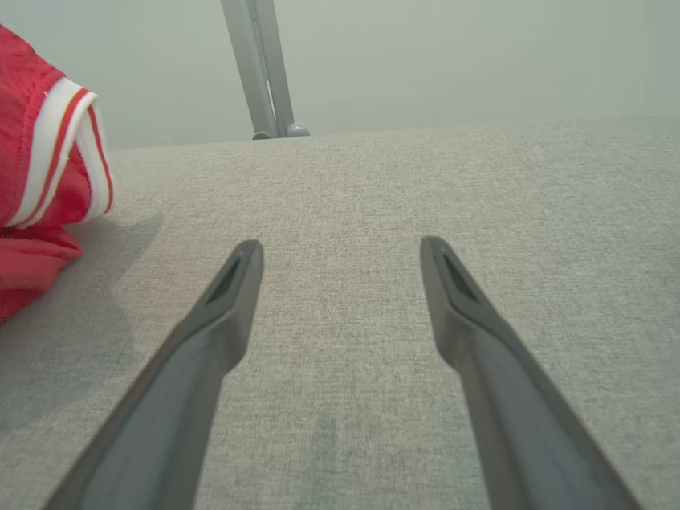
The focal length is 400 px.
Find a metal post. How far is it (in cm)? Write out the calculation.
Position in the image: (251, 36)
Edges: (230, 39), (278, 28)
Size in pixels = √((278 - 230)² + (39 - 28)²) = 49 px
Actual size ≈ 7.4 cm
Distance = focal length · actual size / size in pixels = 400 · 7.4 / 49 = 60.4 cm
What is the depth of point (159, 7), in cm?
57.6
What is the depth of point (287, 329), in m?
0.184
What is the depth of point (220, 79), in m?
0.638
